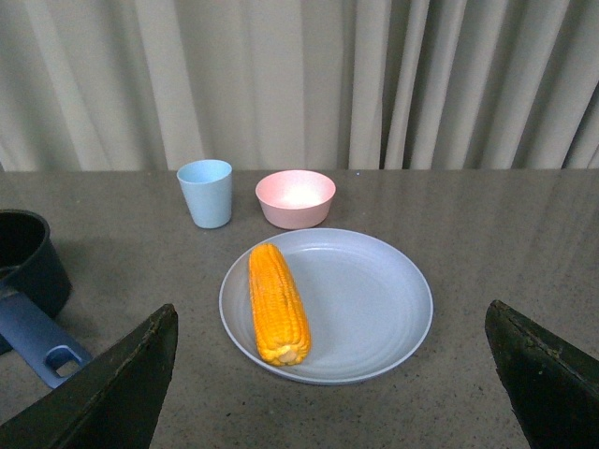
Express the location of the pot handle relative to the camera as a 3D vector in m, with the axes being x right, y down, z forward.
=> (-0.197, 0.080, 0.274)
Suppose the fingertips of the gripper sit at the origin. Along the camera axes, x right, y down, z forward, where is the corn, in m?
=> (-0.022, 0.077, 0.228)
